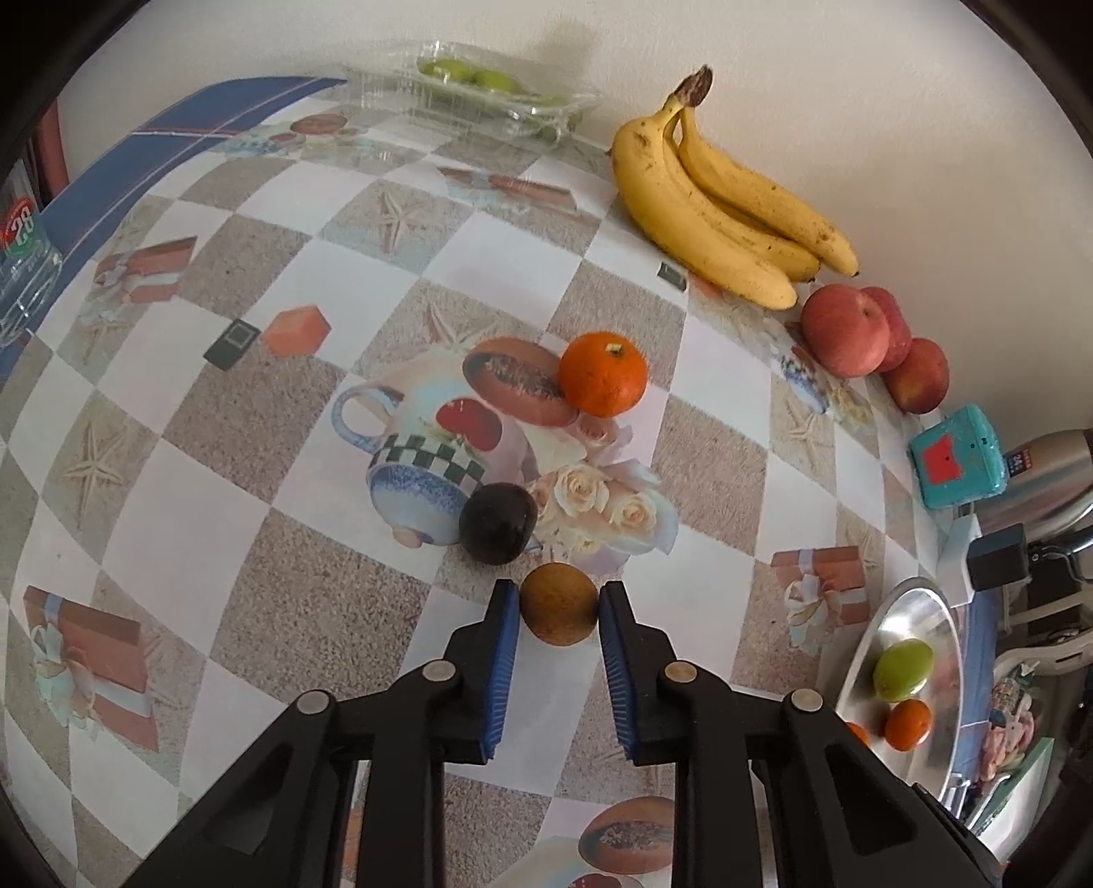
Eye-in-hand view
If air were blown at the metal bowl seen at (901,615) from the photo's middle outward, which way would the metal bowl seen at (901,615) be pushed, right or left? -> Right.
If a horizontal line swept up the image from its bottom edge, which would it touch first, the brown round fruit seen at (559,599) or the orange seen at (601,371)? -> The brown round fruit.
Would the metal bowl seen at (901,615) get closer to the centre if the camera's view shifted right? -> Yes.
